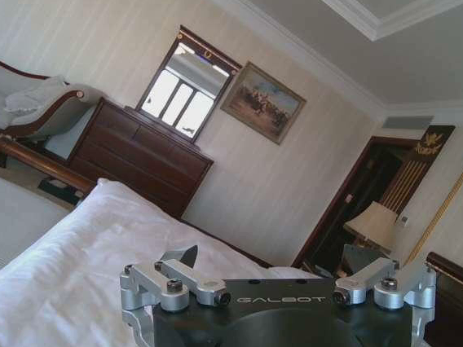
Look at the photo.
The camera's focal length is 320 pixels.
the gilt-framed painting at pixel (258, 100), width
Options: 2.6 ft | 1.8 ft
2.6 ft
I need the actual distance from the gilt-framed painting at pixel (258, 100) to the white bed linen at pixel (55, 296), not the on-screen one.
Options: 6.1 ft | 10.1 ft
10.1 ft
Determine whether the white bed linen at pixel (55, 296) or the dark wooden dresser at pixel (121, 147) is closer to the camera.
Options: the white bed linen | the dark wooden dresser
the white bed linen
what depth is the gilt-framed painting at pixel (258, 100) at
Options: 22.7 ft | 5.9 ft | 11.6 ft
11.6 ft
